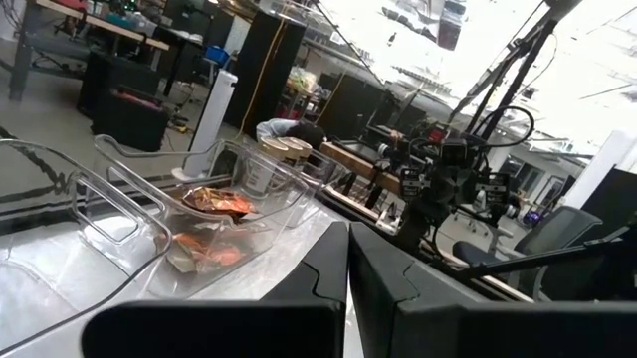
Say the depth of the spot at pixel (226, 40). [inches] About 187.6in.
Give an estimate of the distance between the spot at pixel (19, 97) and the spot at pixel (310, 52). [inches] 135.4in or so.
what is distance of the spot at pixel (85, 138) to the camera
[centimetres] The depth is 261.3cm.
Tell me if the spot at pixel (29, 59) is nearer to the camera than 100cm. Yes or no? no
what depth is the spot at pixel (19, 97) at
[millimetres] The camera is 2771mm from the spot at pixel (19, 97).
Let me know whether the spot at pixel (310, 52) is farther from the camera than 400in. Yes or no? no
